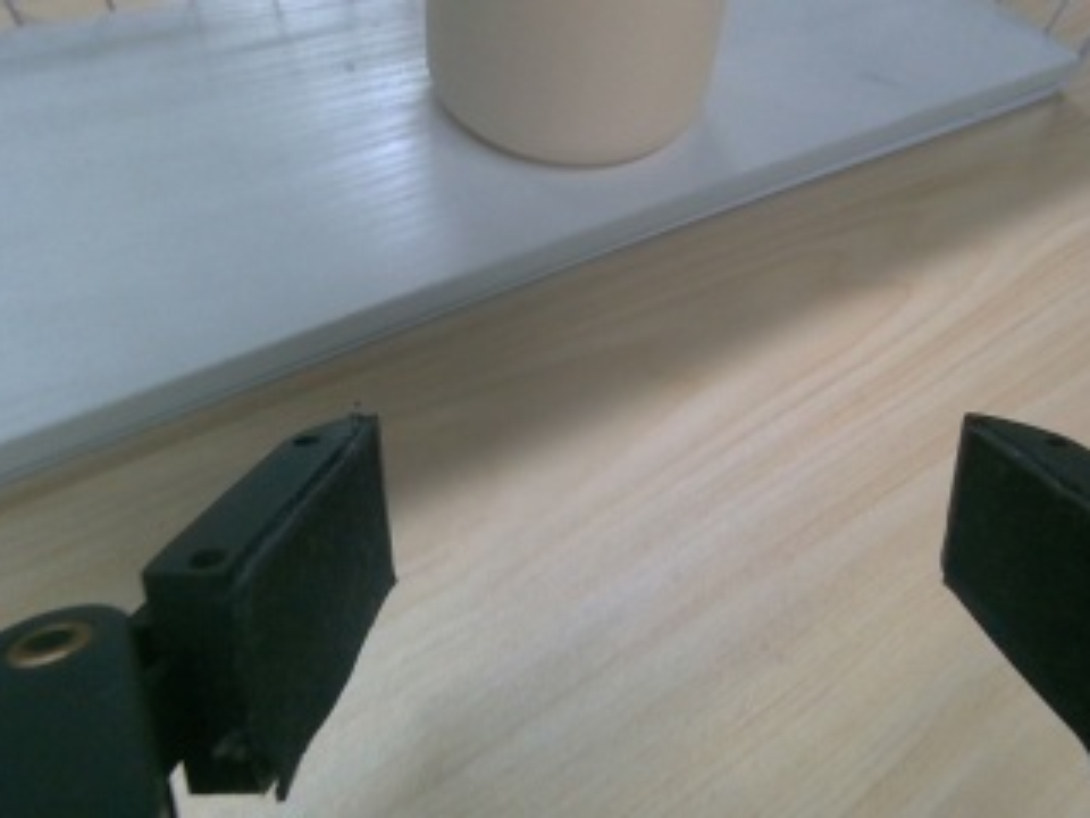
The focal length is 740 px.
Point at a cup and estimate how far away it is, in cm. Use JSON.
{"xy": [580, 80], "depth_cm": 18.7}
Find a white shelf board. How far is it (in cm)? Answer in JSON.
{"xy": [127, 257], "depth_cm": 17.6}
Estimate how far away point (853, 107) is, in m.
0.247
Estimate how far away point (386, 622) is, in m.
0.150
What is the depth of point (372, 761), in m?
0.135
